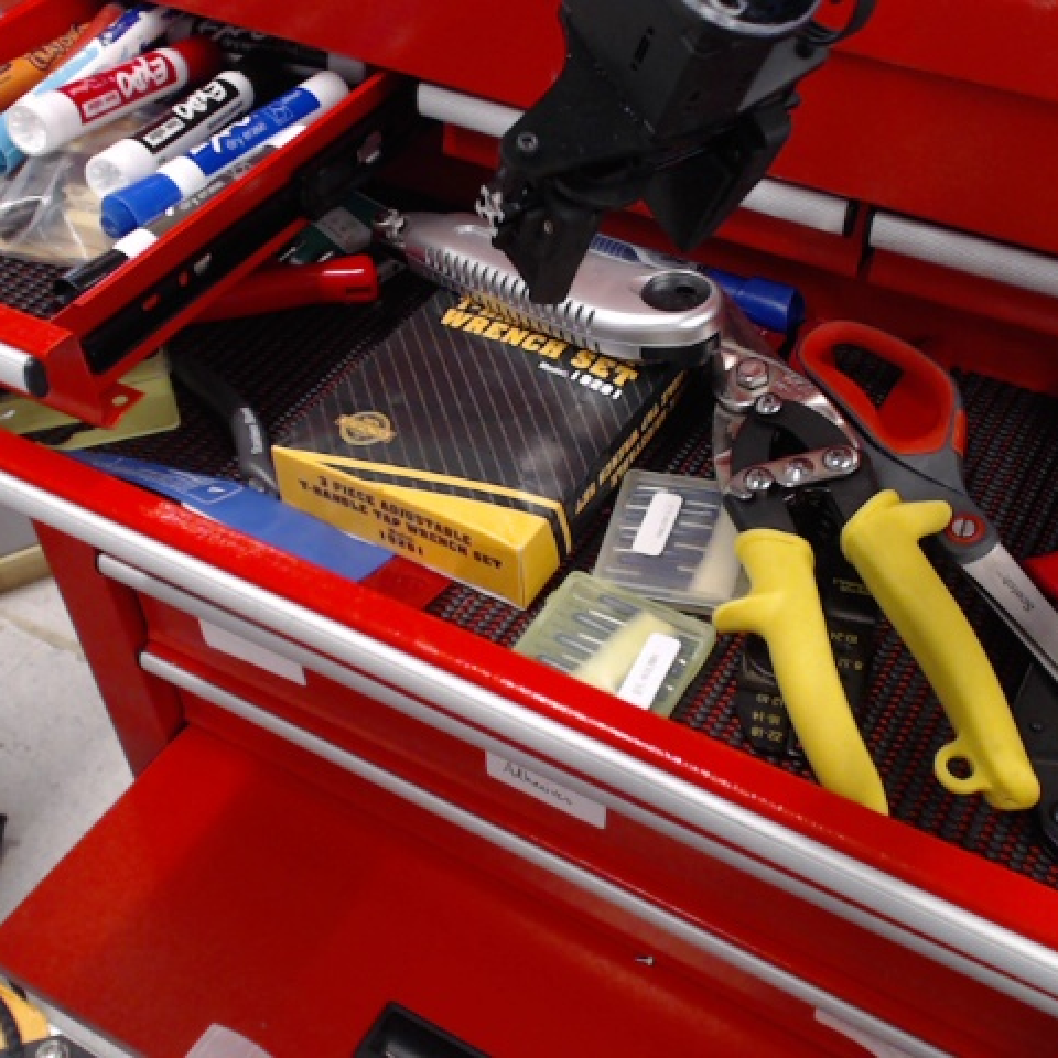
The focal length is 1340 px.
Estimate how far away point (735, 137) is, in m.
0.361
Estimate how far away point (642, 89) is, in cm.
31.8
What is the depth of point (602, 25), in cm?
31.9
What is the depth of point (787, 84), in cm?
34.4
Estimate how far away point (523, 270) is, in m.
0.370
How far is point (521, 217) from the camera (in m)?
0.328
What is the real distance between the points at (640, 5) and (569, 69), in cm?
2.7
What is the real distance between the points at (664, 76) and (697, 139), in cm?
2.3
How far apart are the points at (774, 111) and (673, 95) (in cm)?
5.8
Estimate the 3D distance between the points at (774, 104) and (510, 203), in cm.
8.3
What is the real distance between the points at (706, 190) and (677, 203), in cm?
1.6
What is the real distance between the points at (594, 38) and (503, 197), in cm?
4.4
